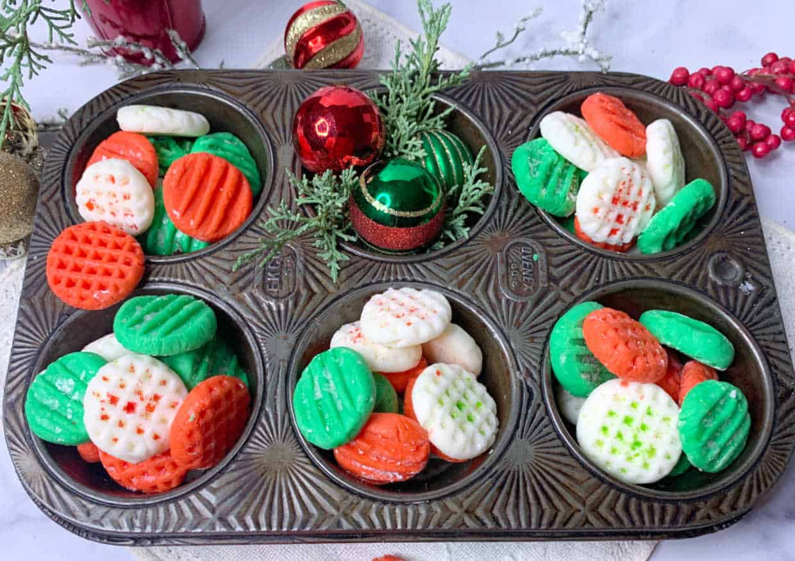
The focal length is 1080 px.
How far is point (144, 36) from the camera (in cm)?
44.4
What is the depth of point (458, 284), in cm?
38.8
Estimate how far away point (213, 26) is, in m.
0.50
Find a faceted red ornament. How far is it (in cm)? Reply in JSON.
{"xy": [337, 129], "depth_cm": 37.8}
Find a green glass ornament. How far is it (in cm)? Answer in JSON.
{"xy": [397, 206], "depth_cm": 36.9}
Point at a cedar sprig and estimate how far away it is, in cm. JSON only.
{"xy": [312, 223], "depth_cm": 38.8}
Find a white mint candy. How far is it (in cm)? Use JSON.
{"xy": [133, 407], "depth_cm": 35.7}
